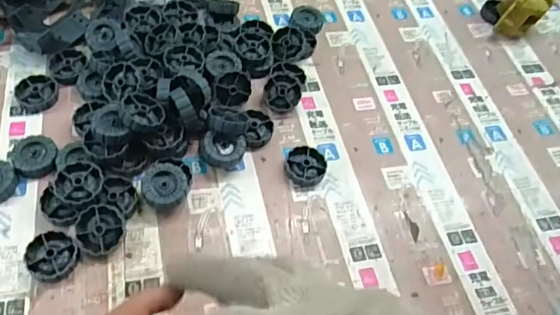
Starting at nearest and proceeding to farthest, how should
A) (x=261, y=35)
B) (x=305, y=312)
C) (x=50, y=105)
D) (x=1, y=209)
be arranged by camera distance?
1. (x=305, y=312)
2. (x=1, y=209)
3. (x=50, y=105)
4. (x=261, y=35)

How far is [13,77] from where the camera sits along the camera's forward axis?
481 millimetres

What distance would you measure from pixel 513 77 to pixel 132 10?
43.8 centimetres

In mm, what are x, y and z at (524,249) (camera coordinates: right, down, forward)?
(219, 82, 468)

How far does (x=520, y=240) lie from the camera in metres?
0.471

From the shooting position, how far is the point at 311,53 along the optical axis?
0.556 meters

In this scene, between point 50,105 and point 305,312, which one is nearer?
point 305,312

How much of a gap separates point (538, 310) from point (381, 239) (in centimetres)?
13.6

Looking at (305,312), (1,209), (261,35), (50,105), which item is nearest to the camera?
(305,312)

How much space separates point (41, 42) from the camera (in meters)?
0.467

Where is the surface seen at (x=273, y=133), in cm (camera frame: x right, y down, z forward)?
(-0.7, -2.4, 49.6)

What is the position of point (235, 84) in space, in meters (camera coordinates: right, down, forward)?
(-0.045, -0.072, 0.488)

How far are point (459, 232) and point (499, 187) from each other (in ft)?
0.240

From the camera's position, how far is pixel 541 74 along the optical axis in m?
0.595

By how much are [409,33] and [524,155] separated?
19.1cm

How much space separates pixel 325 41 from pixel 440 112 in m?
0.151

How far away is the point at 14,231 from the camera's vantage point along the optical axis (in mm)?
398

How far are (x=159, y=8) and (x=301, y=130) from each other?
0.671ft

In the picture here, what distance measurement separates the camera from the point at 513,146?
1.748ft

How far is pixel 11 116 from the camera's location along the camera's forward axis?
45.7 centimetres

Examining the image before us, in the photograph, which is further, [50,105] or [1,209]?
[50,105]

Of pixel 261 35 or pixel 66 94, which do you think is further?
pixel 261 35

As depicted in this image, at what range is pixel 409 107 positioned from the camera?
0.543m
